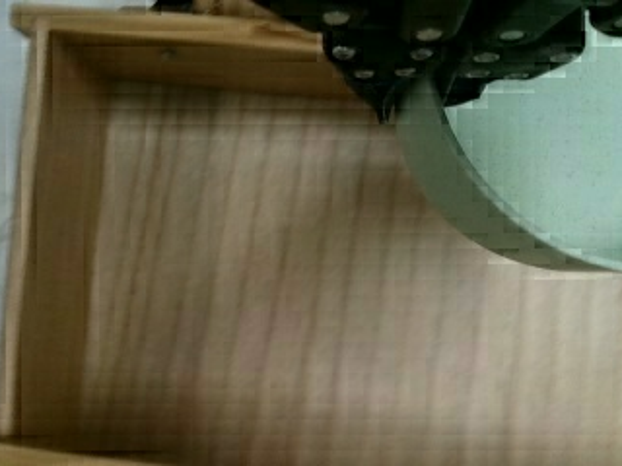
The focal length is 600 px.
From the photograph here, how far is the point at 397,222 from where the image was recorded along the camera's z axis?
0.360 meters

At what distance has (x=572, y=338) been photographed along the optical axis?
1.153 ft

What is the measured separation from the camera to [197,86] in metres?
0.362

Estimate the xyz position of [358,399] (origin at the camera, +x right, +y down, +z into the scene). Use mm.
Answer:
(28, 98, 357)

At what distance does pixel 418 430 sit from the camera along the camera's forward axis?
35.4 centimetres

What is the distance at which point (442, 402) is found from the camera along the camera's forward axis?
1.162 feet

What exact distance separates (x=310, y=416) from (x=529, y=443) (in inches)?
4.95

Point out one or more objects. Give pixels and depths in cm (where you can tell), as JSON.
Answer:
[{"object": "drawer", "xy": [255, 292], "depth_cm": 36.2}, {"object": "green bowl", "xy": [566, 156]}]

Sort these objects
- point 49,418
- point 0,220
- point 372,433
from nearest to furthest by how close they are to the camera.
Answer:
1. point 49,418
2. point 372,433
3. point 0,220

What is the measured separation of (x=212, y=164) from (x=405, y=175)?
0.117 metres

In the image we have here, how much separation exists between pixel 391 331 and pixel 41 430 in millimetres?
199

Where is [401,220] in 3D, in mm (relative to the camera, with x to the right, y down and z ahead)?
(54, -8, 360)

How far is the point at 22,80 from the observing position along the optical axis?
1.332ft

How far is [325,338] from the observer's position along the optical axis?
14.15 inches

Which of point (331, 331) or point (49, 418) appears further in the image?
point (331, 331)

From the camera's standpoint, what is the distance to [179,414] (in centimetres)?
35.8

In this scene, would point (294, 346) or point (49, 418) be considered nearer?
point (49, 418)

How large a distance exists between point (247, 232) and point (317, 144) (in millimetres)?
68
